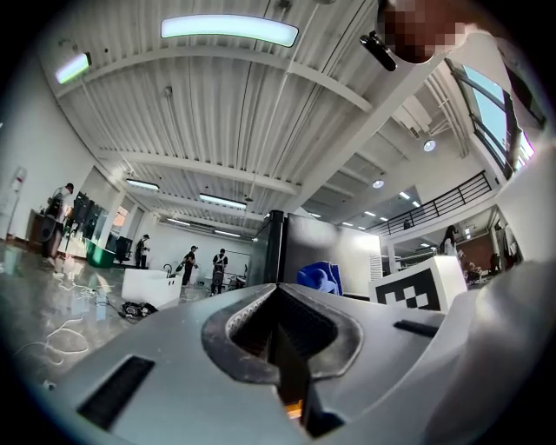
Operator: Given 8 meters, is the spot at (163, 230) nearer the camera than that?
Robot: yes
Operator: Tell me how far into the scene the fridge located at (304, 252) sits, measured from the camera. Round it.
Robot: approx. 0.3 meters
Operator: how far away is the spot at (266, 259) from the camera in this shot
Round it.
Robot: approx. 0.3 meters
